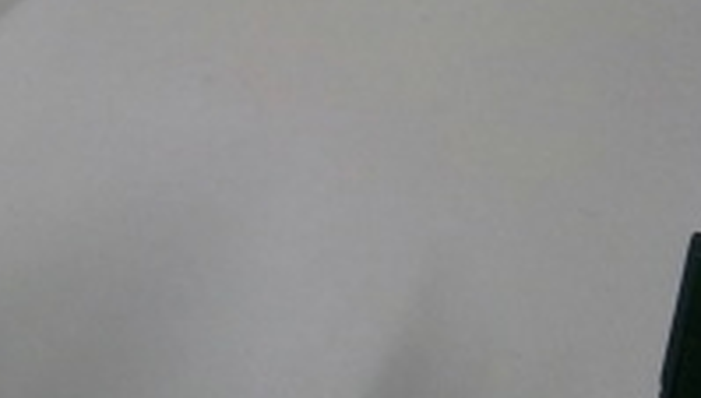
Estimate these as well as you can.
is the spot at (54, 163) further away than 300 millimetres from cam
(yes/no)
No

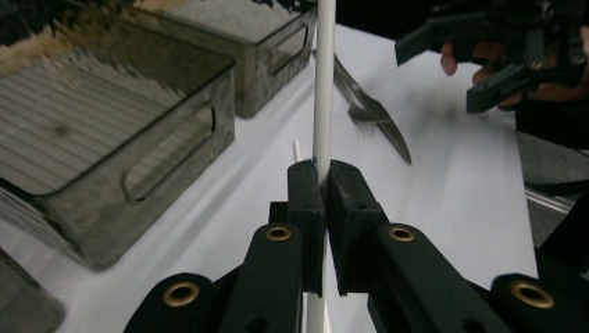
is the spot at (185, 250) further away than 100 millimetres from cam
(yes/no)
Yes

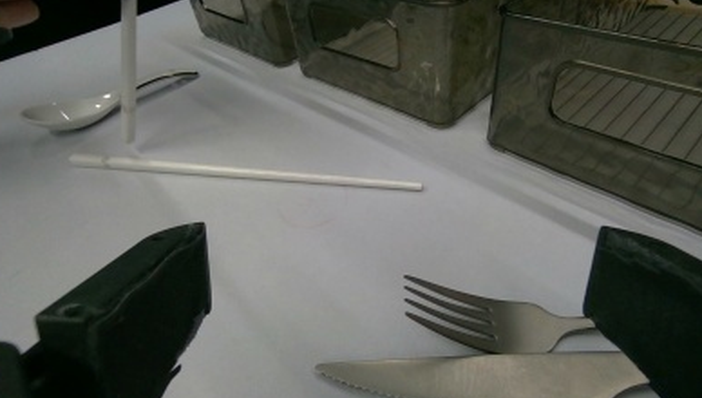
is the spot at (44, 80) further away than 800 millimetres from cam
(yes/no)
No

